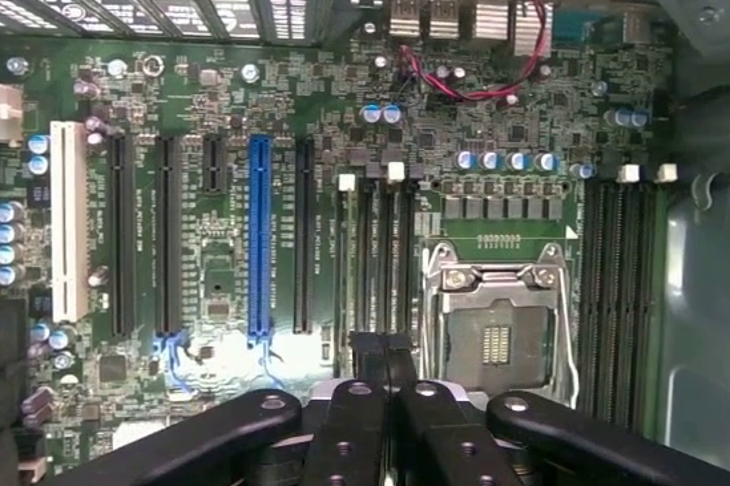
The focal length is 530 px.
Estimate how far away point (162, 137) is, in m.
0.23
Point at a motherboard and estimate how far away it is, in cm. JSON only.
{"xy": [222, 210], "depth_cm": 24.2}
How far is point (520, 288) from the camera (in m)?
0.25
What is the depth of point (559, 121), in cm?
25.9
